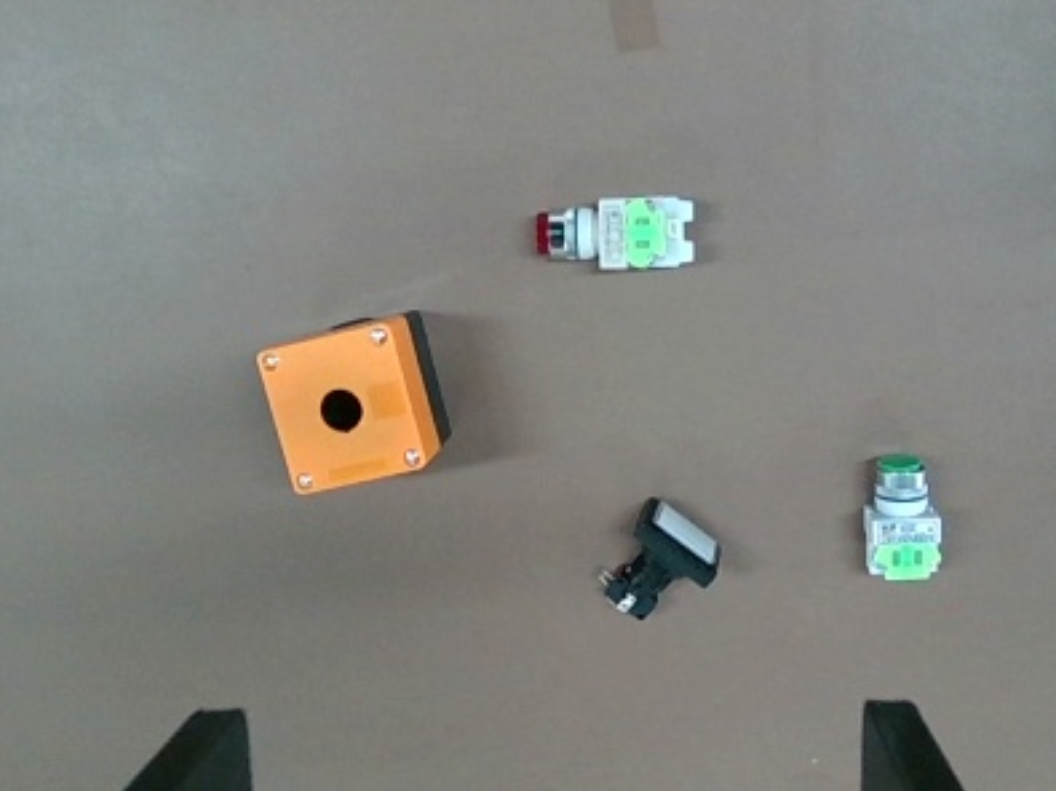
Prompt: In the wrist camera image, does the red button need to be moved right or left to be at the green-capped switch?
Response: right

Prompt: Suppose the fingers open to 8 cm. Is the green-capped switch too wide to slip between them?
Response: nope

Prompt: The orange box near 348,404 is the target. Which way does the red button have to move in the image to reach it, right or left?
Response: left

